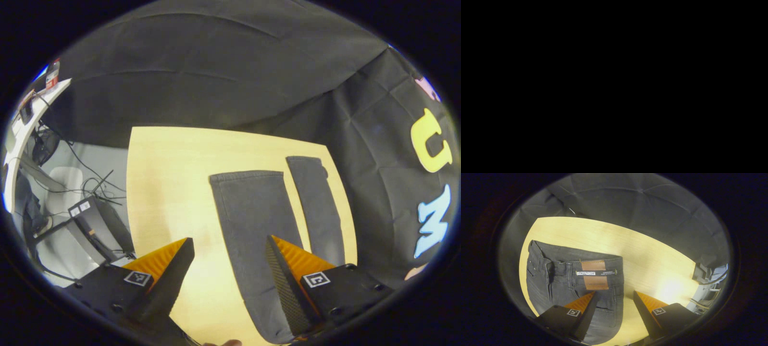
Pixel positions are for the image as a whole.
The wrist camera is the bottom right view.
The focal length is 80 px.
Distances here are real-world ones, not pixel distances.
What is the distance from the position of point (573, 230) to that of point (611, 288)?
16.4cm

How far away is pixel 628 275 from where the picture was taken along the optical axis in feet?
0.467

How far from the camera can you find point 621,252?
142 millimetres

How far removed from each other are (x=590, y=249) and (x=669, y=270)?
6.94 inches

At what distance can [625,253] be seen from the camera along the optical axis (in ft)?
0.465

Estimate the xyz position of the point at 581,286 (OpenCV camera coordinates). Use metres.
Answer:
(-0.065, 0.055, 0.135)

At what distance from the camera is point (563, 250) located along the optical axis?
13.6 centimetres

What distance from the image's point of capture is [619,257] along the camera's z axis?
5.40 inches

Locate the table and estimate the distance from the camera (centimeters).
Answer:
(652, 269), 14.3 centimeters

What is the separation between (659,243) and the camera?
14.2 cm

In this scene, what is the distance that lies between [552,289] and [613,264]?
165mm

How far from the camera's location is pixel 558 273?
0.133 meters

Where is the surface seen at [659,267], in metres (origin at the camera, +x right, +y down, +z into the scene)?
(0.095, 0.015, 0.143)

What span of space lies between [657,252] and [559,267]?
0.694 feet

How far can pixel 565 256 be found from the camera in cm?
13.6
